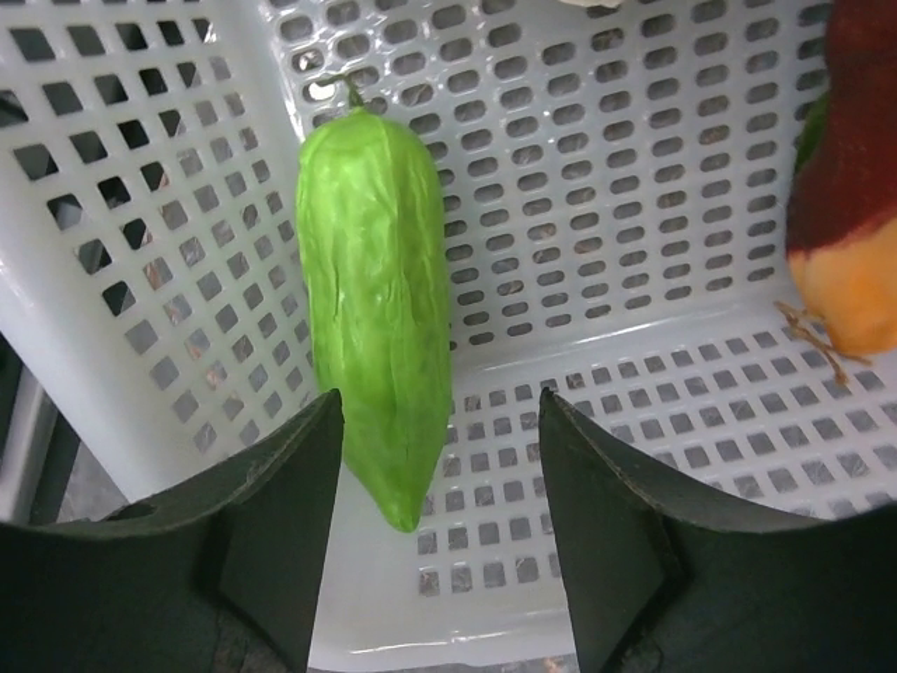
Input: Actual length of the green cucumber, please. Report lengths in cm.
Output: 14.2 cm
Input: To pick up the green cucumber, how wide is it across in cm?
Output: 4.3 cm
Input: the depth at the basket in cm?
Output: 19.9 cm
